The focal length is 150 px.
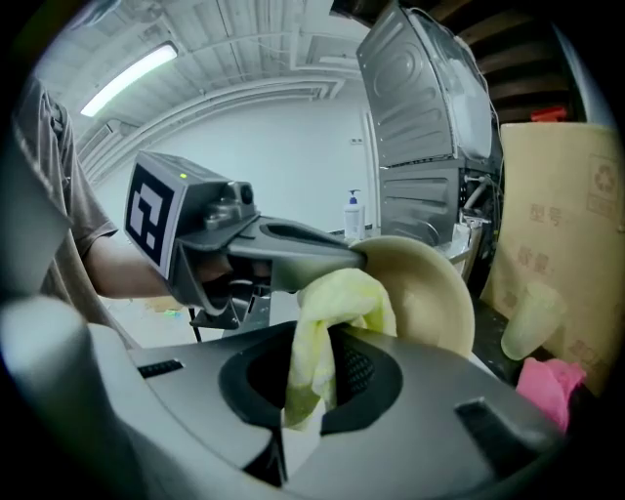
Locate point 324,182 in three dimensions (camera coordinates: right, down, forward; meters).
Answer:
(0.168, -0.978, 2.100)

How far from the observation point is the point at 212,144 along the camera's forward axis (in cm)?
158.8

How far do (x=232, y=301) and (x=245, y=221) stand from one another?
2.89 inches

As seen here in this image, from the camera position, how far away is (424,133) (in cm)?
41.7

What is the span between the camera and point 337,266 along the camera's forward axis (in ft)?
0.34

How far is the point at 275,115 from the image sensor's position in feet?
5.36

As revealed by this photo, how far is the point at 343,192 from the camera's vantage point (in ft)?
7.26

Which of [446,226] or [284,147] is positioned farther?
[284,147]

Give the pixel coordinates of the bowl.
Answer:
[430,293]

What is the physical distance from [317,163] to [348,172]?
49.3cm

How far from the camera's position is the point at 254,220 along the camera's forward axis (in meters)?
0.13

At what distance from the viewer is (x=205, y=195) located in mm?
86

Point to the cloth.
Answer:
[313, 351]

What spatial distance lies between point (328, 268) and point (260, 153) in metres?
2.27

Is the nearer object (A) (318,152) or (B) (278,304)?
(B) (278,304)

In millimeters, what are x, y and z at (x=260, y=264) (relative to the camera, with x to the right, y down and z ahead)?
(-36, 11, 97)

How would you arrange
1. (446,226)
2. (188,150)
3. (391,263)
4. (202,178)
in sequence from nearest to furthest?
(202,178), (391,263), (446,226), (188,150)

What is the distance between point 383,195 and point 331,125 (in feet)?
5.97

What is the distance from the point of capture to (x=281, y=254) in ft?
0.30
